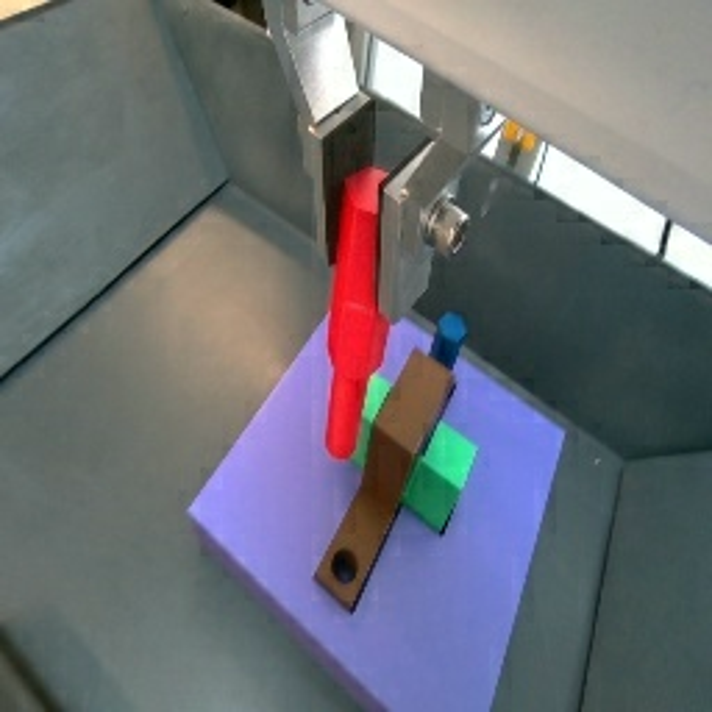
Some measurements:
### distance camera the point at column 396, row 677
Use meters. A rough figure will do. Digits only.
0.28

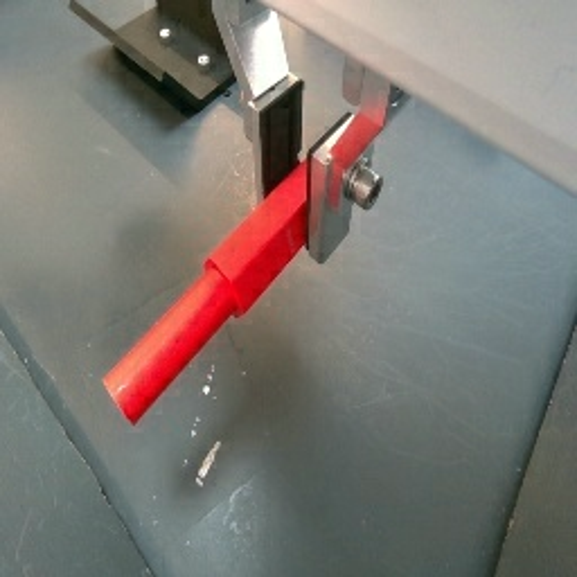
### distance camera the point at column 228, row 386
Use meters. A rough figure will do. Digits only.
0.18

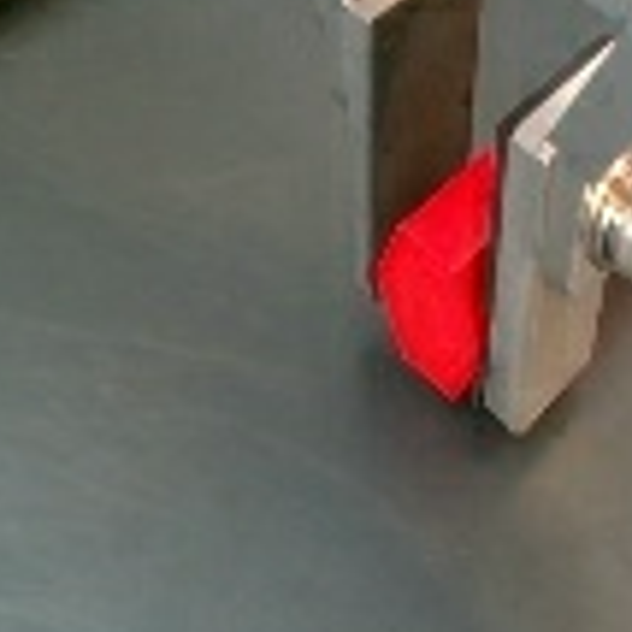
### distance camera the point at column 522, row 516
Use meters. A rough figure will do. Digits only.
0.14

